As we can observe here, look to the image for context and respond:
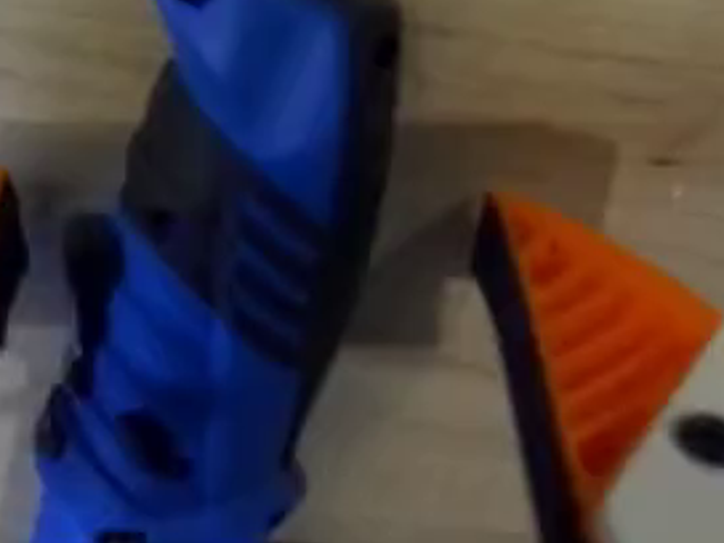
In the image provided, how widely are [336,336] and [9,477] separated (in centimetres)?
9.2

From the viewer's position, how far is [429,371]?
0.769 feet

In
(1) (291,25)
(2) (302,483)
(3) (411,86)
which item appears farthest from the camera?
(2) (302,483)

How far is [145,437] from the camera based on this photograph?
0.203 m

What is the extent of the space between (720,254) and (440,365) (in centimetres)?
6.7

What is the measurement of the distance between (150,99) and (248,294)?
0.146 ft

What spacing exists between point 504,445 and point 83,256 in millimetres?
113

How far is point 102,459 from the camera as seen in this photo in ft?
0.667

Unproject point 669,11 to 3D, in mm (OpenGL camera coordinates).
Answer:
(61, 52, -201)

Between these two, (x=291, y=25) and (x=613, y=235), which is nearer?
(x=291, y=25)

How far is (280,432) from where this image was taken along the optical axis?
0.681 ft

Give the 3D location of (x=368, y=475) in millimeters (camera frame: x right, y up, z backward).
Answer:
(1, -50, -246)

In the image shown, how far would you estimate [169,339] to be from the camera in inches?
7.70

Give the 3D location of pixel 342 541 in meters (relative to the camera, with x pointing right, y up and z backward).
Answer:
(-0.006, -0.068, -0.255)

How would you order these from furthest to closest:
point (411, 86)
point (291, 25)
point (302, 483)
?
point (302, 483) > point (411, 86) > point (291, 25)

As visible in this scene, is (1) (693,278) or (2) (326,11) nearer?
(2) (326,11)

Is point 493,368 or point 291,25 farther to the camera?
point 493,368

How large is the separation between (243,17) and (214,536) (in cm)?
11.0

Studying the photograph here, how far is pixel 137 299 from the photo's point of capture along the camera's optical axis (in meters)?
0.194

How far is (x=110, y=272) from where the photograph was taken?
197 millimetres

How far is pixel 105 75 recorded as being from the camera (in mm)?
190

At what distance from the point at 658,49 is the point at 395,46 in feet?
0.179

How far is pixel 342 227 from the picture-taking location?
194 mm
